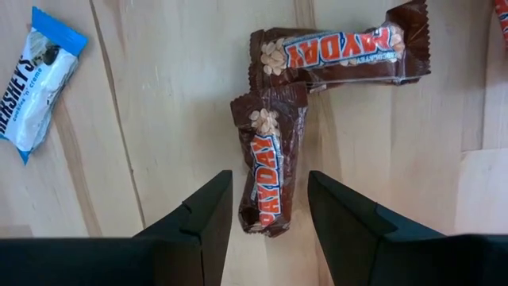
What's the distance to the brown Payday bar seen at (x=270, y=162) from the camera position in mm? No need to be exact. Number only.
Answer: 137
